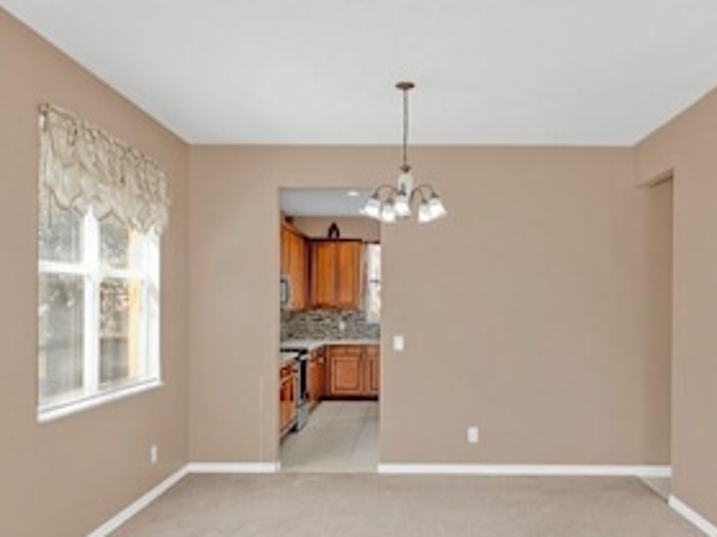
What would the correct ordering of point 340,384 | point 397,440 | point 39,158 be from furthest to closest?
point 340,384
point 397,440
point 39,158

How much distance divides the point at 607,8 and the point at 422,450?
3663mm

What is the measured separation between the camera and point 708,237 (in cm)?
418

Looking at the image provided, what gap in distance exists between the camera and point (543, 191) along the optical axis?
559 cm

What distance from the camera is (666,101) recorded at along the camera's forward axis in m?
4.38

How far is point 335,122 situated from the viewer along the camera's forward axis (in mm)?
4978

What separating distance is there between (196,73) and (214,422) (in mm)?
2872

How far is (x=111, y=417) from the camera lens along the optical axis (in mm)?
4337

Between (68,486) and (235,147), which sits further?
(235,147)

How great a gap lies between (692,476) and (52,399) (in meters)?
3.87

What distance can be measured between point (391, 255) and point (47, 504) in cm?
304

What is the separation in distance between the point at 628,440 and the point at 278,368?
2.89 meters

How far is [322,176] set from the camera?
5.69 meters

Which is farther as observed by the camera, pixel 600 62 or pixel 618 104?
pixel 618 104

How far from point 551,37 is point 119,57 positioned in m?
2.21

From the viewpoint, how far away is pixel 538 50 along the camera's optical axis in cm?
351

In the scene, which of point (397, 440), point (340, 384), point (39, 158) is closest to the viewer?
point (39, 158)

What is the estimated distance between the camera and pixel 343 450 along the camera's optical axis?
21.3ft

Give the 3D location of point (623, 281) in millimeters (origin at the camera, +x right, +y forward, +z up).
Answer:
(2119, 5498, -109)

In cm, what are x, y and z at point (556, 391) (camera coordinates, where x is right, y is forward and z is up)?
(159, 550, -99)

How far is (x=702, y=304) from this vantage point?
425 centimetres

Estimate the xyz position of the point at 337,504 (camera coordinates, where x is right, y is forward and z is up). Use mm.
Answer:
(-130, 4754, -1618)

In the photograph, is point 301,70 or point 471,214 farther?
point 471,214
